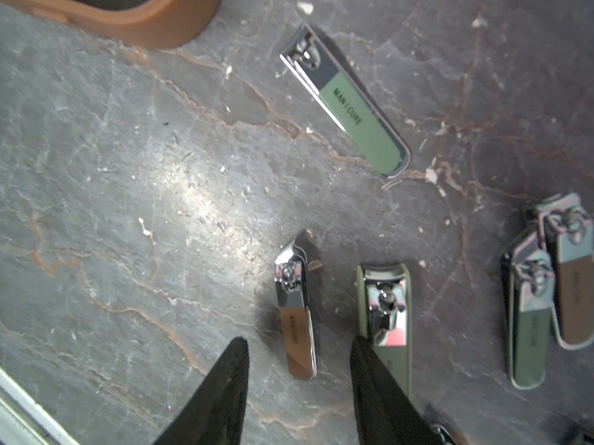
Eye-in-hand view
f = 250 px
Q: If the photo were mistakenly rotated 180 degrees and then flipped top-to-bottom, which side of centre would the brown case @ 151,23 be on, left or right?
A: right
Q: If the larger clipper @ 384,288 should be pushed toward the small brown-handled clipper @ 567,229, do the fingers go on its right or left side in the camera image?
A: left
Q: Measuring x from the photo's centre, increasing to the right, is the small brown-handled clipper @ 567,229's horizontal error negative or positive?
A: positive
